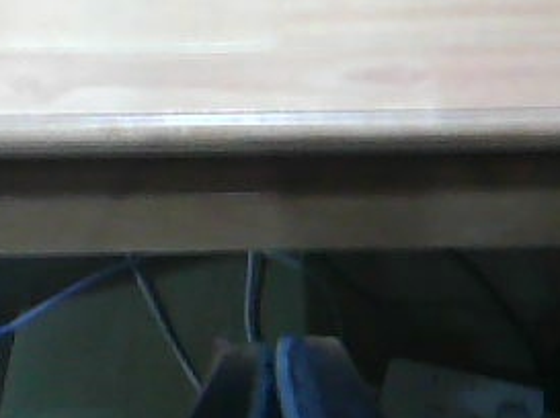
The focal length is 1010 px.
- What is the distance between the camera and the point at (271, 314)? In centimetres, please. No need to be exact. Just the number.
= 127
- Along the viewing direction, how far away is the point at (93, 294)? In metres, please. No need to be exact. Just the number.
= 1.29
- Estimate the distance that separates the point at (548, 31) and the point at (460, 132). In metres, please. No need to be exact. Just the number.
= 0.07
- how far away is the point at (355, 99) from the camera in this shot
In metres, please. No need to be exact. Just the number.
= 0.44
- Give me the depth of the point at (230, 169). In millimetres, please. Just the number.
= 488
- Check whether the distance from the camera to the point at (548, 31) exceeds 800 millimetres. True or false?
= false
